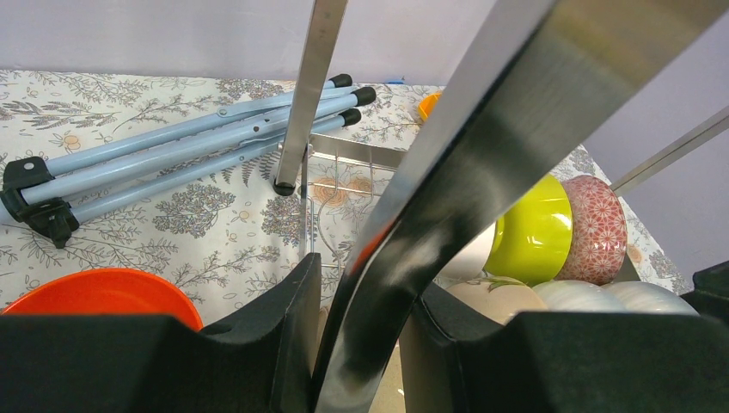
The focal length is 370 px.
1. How far from the camera would you say the dish rack at <481, 129> is? Roughly is fine. Don't use digits.
six centimetres
2. Guess how far the spot at pixel <99, 315> is from the lens. Roughly is fine. Don't use digits.
three centimetres
3. how far is the spot at pixel <99, 315> from the bowls at <533, 237> in real life
Roughly is fine. Don't use digits.
thirty-one centimetres
4. how far away is the dish rack at <481, 129> from the spot at pixel <44, 230>
Roughly is fine. Don't use digits.
thirty-four centimetres
5. Looking at this photo, would you say the spot at pixel <44, 230> is nearer to the camera than the spot at pixel <101, 290>?
nope
6. How far away does the bowls at <533, 237> sit from the point where this was shot? Roughly is fine. Don't use digits.
thirty centimetres
